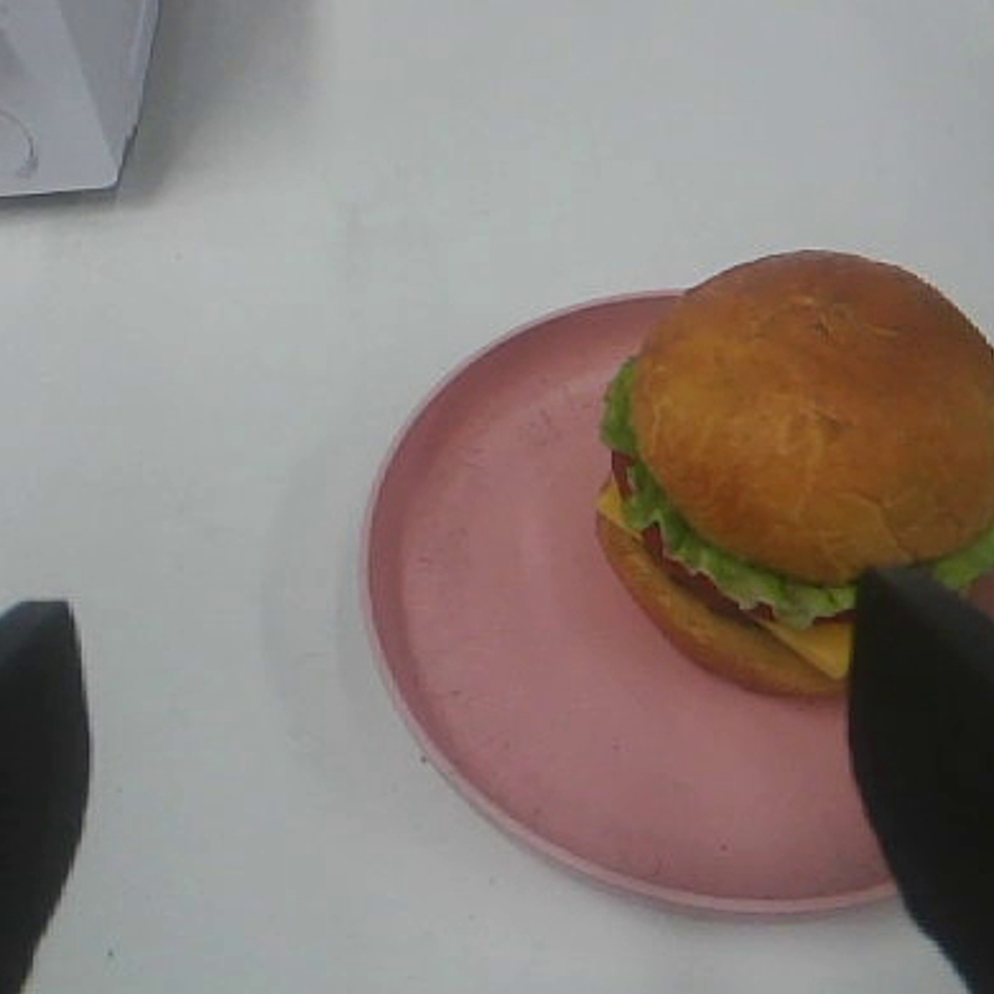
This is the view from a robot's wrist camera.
**Determine the displacement, expressed in the gripper frame, that brings the fingertips to the smooth round pink plate at (689,791). In cm, please.**
right 7, then down 17, then forward 19

**What direction, left or right, puts the gripper in line with the burger at (809,429)?**
right

**Distance the end effector must still advance to draw even with the burger at (809,429) (cm)? Just the number.**
20

